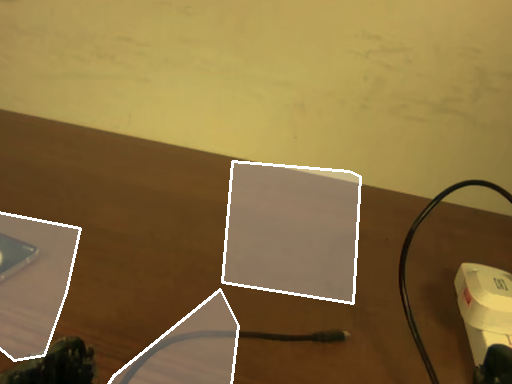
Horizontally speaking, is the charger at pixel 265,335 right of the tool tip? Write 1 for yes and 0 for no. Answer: 0
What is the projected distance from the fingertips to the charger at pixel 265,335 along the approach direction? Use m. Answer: 0.187 metres in the pointing direction.
